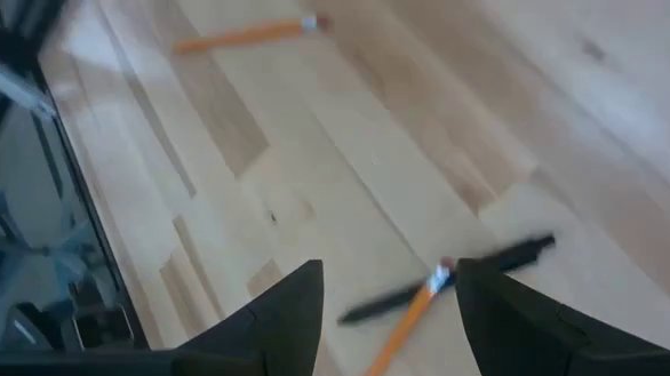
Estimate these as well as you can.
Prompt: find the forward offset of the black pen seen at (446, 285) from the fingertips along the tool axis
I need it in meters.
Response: 0.095 m

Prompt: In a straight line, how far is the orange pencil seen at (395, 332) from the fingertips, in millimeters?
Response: 135 mm

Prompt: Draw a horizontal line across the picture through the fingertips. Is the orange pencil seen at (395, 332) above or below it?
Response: Below

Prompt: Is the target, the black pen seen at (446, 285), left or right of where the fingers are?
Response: Right

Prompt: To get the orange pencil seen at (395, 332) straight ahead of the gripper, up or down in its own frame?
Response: Down

